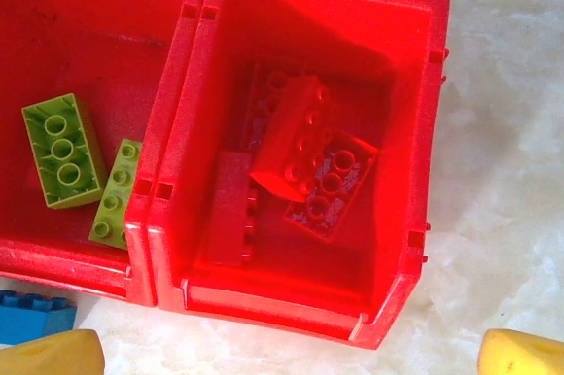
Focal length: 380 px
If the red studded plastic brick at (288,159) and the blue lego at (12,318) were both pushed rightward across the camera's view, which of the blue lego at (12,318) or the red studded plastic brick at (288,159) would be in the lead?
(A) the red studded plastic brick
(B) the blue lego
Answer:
A
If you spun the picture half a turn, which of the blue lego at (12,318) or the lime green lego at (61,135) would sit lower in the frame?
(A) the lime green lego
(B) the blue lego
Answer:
A
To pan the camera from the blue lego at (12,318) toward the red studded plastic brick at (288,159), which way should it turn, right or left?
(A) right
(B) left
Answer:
A
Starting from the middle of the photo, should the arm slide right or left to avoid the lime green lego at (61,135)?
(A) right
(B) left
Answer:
A
